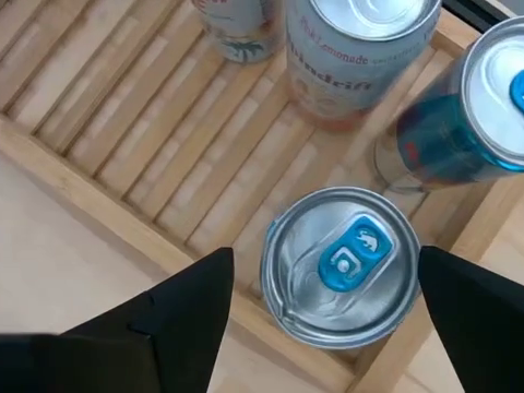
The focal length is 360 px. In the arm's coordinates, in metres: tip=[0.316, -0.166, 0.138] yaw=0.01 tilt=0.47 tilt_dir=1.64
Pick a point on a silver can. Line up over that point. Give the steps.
Silver can: at (343, 268)
Spot straight below the gripper: (331, 259)
Error right in the image ≈ 0.004 m
Error up in the image ≈ -0.002 m
Image right, in the arm's axes = (cos(yaw), sin(yaw)) = (cos(0.01), sin(0.01)) = (1.000, 0.010)
Image up, in the arm's axes = (-sin(yaw), cos(yaw)) = (-0.010, 1.000)
Move = error right × image right + error up × image up = 0.004 × (1.000, 0.010) + (-0.002) × (-0.010, 1.000) = (0.004, -0.002) m
Target = tip + move = (0.316, -0.166) + (0.004, -0.002) = (0.320, -0.168) m
Distance to move = √(0.004² + (-0.002)²) = 0.004 m
Lined up before moving (within 0.02 m)? 0.004 < 0.02, so yes
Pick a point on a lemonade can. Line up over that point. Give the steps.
Lemonade can: at (360, 45)
Spot straight below the gripper: (331, 259)
Error right in the image ≈ 0.014 m
Error up in the image ≈ 0.080 m
Image right, in the arm's axes = (cos(yaw), sin(yaw)) = (cos(0.01), sin(0.01)) = (1.000, 0.010)
Image up, in the arm's axes = (-sin(yaw), cos(yaw)) = (-0.010, 1.000)
Move = error right × image right + error up × image up = 0.014 × (1.000, 0.010) + 0.080 × (-0.010, 1.000) = (0.013, 0.080) m
Target = tip + move = (0.316, -0.166) + (0.013, 0.080) = (0.329, -0.086) m
Distance to move = √(0.013² + 0.080²) = 0.081 m
Lined up before moving (within 0.02 m)? 0.081 ≥ 0.02, so no
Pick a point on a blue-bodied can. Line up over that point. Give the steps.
Blue-bodied can: at (519, 92)
Spot straight below the gripper: (331, 259)
Error right in the image ≈ 0.064 m
Error up in the image ≈ 0.055 m
Image right, in the arm's axes = (cos(yaw), sin(yaw)) = (cos(0.01), sin(0.01)) = (1.000, 0.010)
Image up, in the arm's axes = (-sin(yaw), cos(yaw)) = (-0.010, 1.000)
Move = error right × image right + error up × image up = 0.064 × (1.000, 0.010) + 0.055 × (-0.010, 1.000) = (0.063, 0.056) m
Target = tip + move = (0.316, -0.166) + (0.063, 0.056) = (0.379, -0.110) m
Distance to move = √(0.063² + 0.056²) = 0.084 m
Lined up before moving (within 0.02 m)? 0.084 ≥ 0.02, so no
